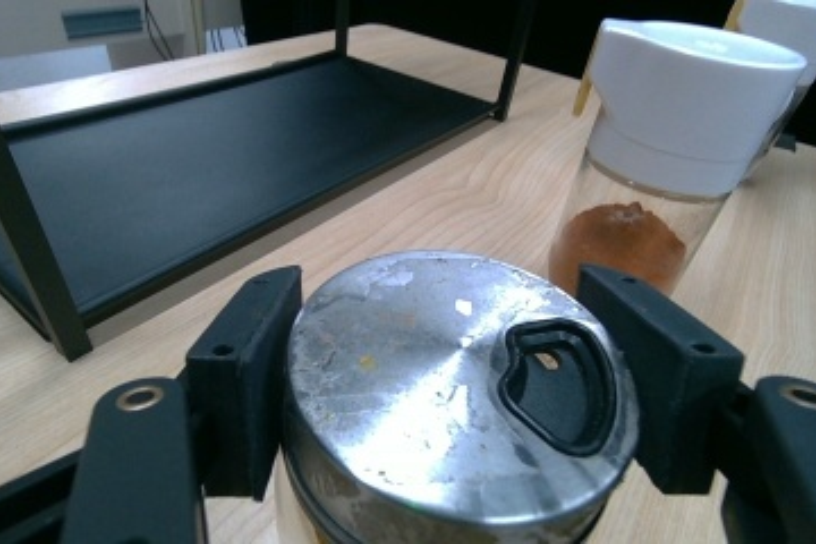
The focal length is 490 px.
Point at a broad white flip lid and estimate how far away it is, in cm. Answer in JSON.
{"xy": [692, 82], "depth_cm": 20.9}
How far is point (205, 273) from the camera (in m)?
0.307
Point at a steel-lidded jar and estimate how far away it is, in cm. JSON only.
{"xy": [463, 436], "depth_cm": 6.9}
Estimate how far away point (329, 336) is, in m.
0.082
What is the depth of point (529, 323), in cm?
8.6
